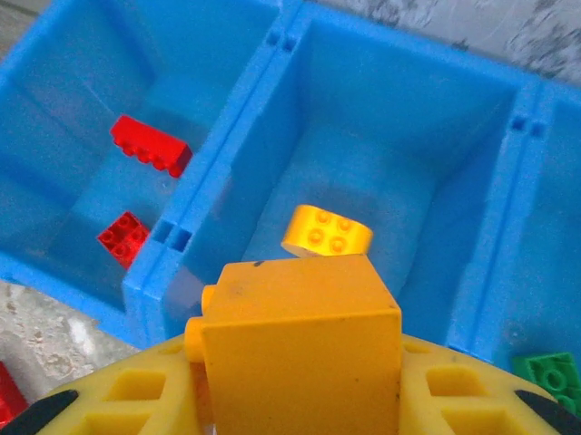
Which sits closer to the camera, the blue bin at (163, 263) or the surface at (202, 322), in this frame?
The surface at (202, 322)
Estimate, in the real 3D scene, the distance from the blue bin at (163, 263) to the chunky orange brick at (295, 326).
0.128 meters
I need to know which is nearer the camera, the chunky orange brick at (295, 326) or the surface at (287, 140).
The chunky orange brick at (295, 326)
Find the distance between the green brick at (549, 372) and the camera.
0.237 meters
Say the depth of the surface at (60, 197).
0.284 meters
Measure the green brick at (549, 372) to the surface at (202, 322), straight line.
0.270 meters
